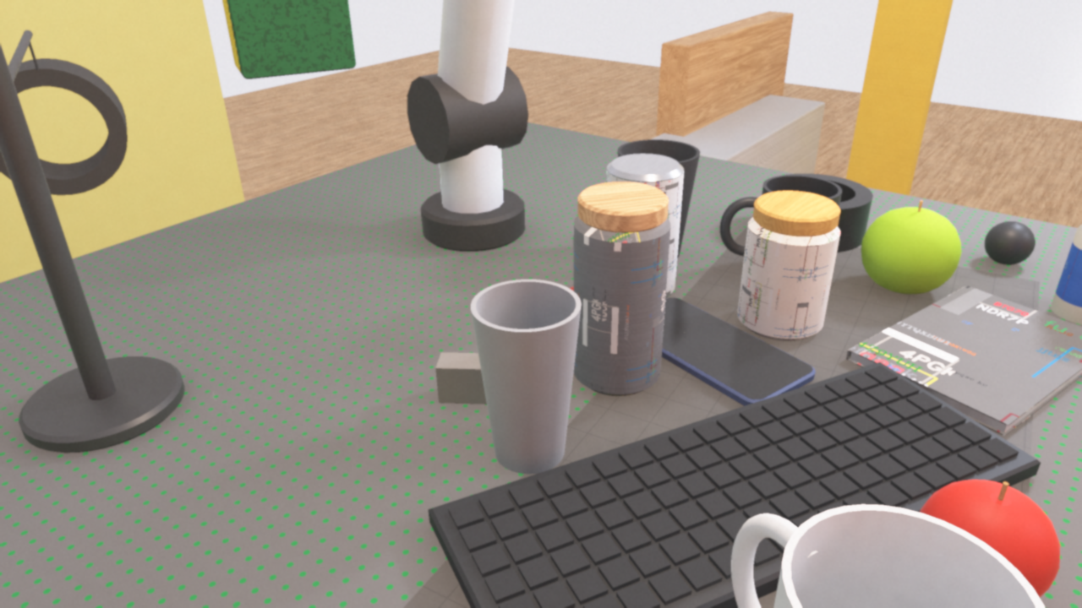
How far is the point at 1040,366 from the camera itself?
1.910 feet

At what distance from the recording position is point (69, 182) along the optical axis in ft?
2.117

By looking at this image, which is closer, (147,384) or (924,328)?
(147,384)

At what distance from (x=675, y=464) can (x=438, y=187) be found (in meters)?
0.601

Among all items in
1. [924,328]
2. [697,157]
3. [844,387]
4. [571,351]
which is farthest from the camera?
[697,157]

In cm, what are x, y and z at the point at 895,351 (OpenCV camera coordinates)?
(27.7, 3.7, 60.3)

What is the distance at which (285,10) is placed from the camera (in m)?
0.470

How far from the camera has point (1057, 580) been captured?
41.6 centimetres

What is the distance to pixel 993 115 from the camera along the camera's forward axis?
167.83 inches

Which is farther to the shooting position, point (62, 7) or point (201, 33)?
point (201, 33)

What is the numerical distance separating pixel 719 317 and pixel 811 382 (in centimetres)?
11.2

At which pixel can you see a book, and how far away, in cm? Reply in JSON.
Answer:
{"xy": [981, 355], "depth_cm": 59.6}

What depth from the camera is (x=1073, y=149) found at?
3.696 m

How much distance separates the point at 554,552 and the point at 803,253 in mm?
315

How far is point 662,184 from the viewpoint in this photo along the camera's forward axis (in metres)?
0.642

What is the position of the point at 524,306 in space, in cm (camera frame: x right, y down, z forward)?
(-1.1, 0.1, 49.8)

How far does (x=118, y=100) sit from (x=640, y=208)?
0.474 m

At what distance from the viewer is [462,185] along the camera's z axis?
79.1cm
